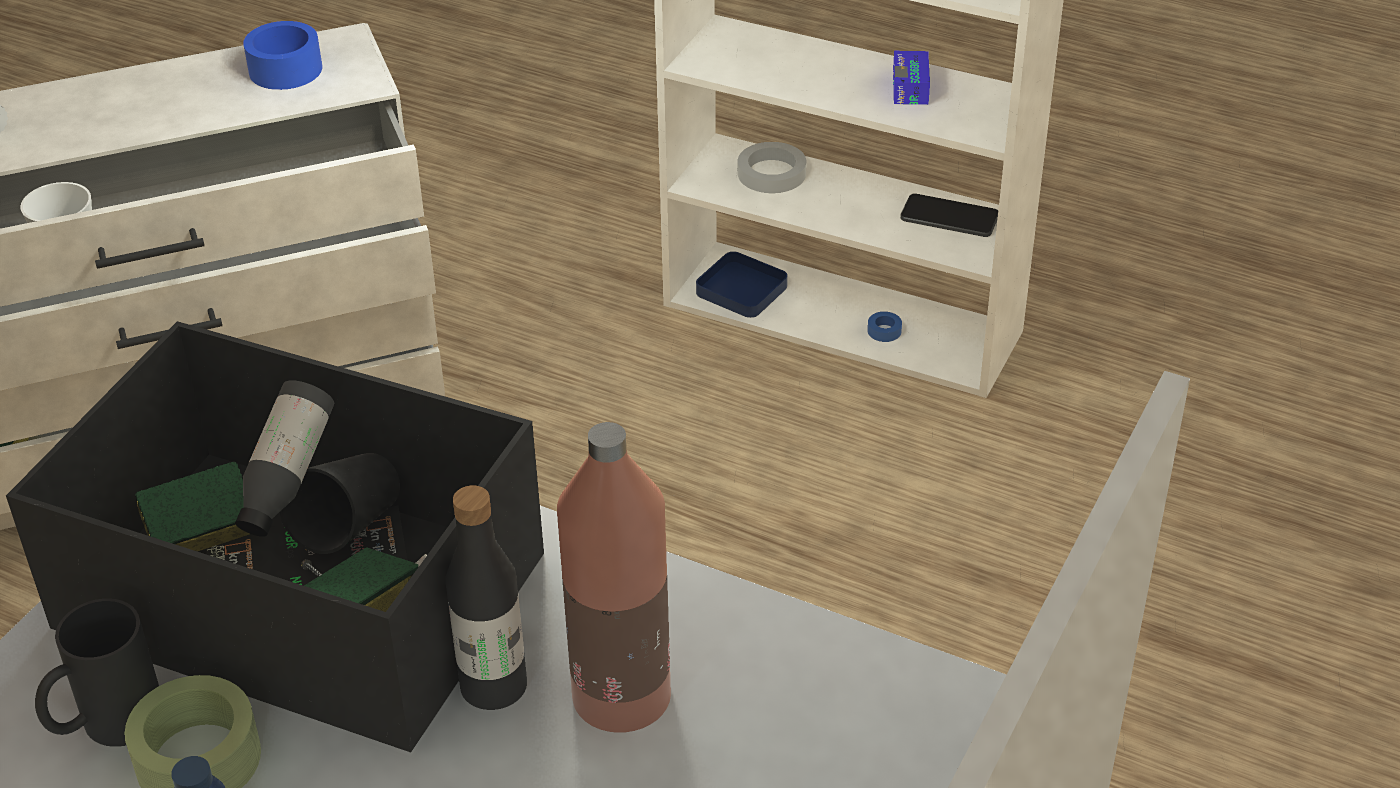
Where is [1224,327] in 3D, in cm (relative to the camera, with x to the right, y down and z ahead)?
(85.6, -10.9, 324.2)

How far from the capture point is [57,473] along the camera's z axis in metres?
1.775

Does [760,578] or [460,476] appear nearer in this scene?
[460,476]

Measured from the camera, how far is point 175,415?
1930 millimetres

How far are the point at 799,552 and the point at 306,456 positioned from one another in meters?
1.210

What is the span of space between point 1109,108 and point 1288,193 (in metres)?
0.392

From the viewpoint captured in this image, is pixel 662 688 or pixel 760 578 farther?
pixel 760 578

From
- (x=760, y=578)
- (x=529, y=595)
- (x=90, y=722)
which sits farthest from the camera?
(x=760, y=578)

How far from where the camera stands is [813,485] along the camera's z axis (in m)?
2.971

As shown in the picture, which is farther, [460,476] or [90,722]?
[460,476]

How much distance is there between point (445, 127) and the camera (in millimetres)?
3713

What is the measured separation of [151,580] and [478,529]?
0.307 meters

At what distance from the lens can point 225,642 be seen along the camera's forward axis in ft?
5.671

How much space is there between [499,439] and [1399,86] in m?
2.562

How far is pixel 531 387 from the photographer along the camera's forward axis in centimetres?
314.8

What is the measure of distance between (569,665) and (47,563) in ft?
1.558

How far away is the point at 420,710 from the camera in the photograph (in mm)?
1716

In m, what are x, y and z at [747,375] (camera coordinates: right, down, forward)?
(0.076, -0.029, 3.164)

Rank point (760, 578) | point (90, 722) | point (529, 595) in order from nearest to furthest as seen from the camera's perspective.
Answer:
point (90, 722)
point (529, 595)
point (760, 578)

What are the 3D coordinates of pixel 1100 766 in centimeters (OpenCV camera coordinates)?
(34.6, 32.2, 171.6)

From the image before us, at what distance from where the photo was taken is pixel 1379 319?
3.253 meters

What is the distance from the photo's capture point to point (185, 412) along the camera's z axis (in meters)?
1.946

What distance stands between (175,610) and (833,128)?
7.212 ft
